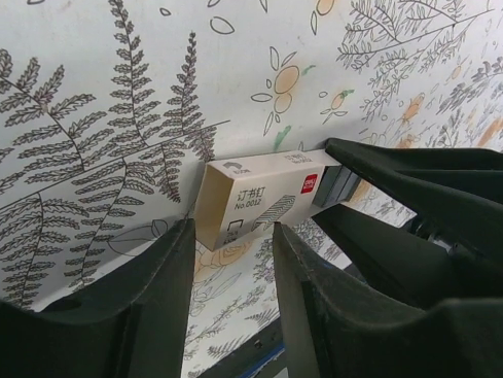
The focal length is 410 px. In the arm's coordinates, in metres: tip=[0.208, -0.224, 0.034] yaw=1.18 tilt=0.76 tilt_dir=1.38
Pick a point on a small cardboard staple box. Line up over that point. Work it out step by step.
Small cardboard staple box: at (251, 193)
Spot straight below the gripper: (234, 230)
Error right in the image ≈ 0.008 m
Error up in the image ≈ 0.014 m
Image right, in the arm's axes = (cos(yaw), sin(yaw)) = (cos(1.18), sin(1.18)) = (0.381, 0.925)
Image up, in the arm's axes = (-sin(yaw), cos(yaw)) = (-0.925, 0.381)
Move = error right · image right + error up · image up = 0.008 · (0.381, 0.925) + 0.014 · (-0.925, 0.381) = (-0.010, 0.013) m
New position = tip + move = (0.208, -0.224) + (-0.010, 0.013) = (0.198, -0.211) m
Length of the move = √((-0.010)² + 0.013²) = 0.016 m
Lined up before the move (within 0.02 m)? 0.016 < 0.02, so yes
